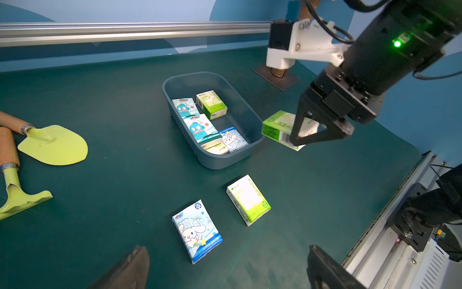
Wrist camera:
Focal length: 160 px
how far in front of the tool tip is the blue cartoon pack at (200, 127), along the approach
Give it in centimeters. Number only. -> 25.8
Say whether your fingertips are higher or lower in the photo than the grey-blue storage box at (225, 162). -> lower
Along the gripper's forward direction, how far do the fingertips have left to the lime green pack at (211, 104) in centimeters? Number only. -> 34.9
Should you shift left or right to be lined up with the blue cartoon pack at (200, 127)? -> left
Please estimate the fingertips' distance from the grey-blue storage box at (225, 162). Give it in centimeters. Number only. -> 22.2
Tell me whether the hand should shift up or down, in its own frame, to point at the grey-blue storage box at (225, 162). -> down
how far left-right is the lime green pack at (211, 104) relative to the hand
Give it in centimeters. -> left: 4.0
